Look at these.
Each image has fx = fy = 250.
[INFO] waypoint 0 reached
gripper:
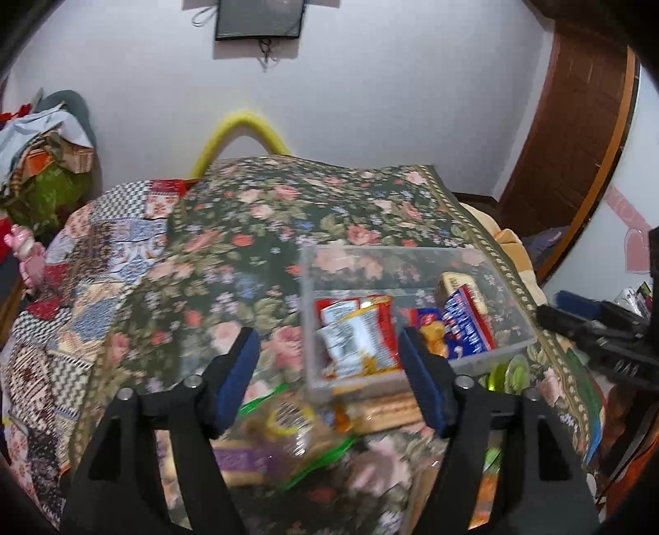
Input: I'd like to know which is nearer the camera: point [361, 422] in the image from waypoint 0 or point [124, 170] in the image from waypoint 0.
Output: Point [361, 422] in the image from waypoint 0 is in front.
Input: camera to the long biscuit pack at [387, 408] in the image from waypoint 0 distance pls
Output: Looks like 0.187 m.
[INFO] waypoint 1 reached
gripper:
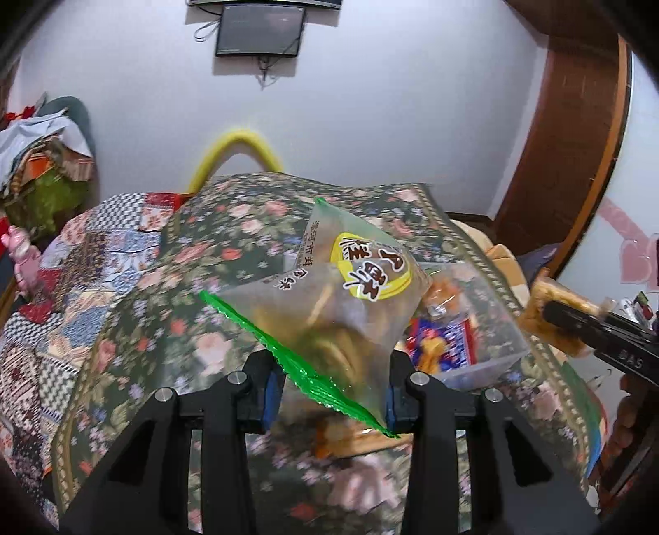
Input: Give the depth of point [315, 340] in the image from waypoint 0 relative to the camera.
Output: 0.194 m or so.
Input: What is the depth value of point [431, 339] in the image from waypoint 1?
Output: 0.228 m.
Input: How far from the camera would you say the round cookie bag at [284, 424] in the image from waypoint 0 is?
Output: The round cookie bag at [284, 424] in the image from waypoint 0 sits about 0.166 m away.
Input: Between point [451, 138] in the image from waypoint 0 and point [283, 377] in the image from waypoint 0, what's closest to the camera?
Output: Point [283, 377] in the image from waypoint 0 is nearer the lens.
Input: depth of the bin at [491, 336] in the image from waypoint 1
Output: It's 0.268 m away.
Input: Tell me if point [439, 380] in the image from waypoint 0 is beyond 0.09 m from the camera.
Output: no
